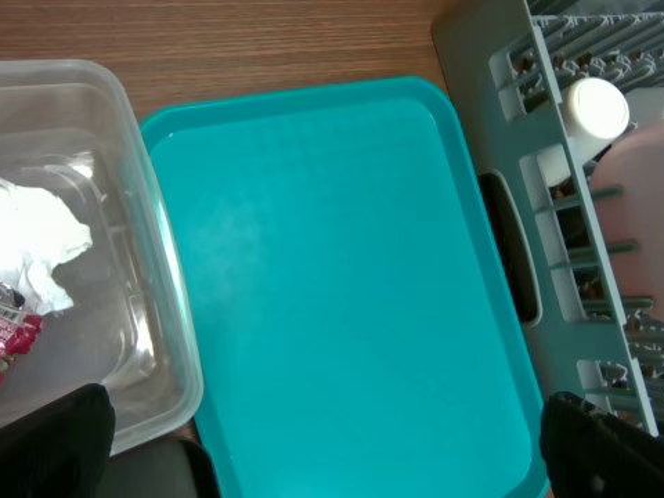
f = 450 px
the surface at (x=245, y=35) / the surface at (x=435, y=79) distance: 19.1 cm
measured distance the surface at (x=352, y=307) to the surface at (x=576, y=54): 35.1 cm
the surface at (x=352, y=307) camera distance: 37.3 cm
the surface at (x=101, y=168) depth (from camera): 30.2 cm
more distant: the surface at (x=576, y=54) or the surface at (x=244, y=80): The surface at (x=576, y=54)
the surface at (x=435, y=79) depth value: 44.8 cm
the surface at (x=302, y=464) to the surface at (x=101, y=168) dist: 25.7 cm
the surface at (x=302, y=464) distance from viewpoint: 33.7 cm
